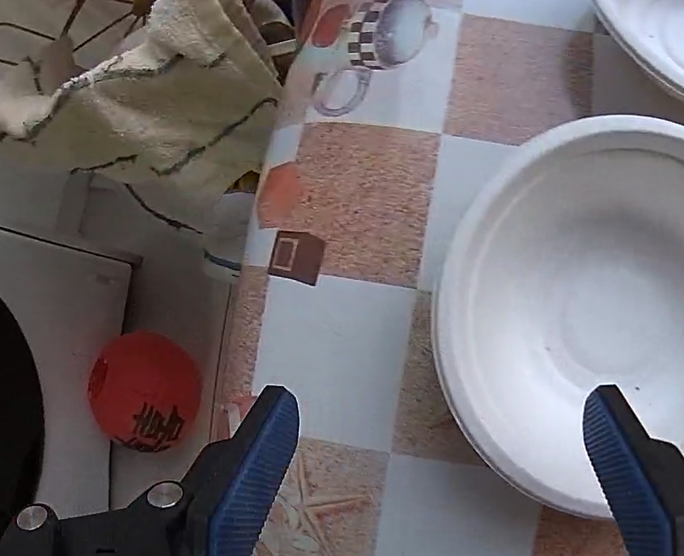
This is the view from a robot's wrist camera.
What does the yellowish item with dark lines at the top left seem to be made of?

Fabric, like a towel

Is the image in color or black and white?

Color

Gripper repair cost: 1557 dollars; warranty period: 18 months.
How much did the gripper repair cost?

The gripper repair cost 1557 dollars.

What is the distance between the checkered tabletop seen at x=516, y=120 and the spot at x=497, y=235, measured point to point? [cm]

It comes to 6.6 cm.

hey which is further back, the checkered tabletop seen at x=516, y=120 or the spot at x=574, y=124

The checkered tabletop seen at x=516, y=120, I'd say.

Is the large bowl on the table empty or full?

The bowl looks empty.

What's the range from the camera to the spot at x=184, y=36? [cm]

Maybe 29.2 cm.

